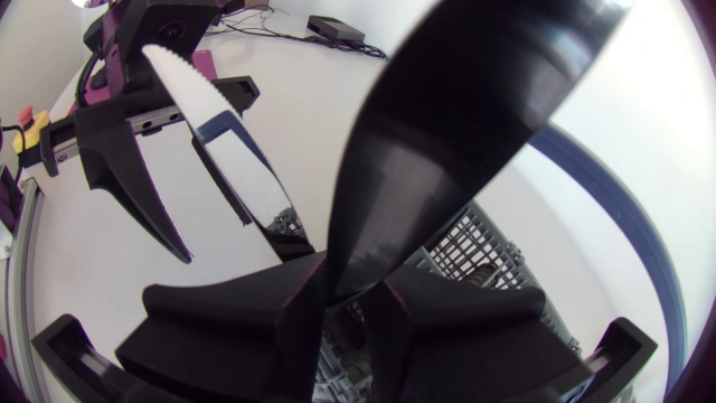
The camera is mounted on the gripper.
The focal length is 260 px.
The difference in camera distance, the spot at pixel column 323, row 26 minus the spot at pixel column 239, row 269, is 56.9cm.
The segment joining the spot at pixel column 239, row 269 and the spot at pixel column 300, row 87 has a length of 38.0cm.
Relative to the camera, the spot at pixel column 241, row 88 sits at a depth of 16.7cm.
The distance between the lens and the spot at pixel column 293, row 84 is 47.7cm.
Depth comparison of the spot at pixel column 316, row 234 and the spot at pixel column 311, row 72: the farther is the spot at pixel column 311, row 72.
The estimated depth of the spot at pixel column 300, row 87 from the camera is 47.4cm.
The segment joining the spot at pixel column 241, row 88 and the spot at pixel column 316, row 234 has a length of 16.0cm.
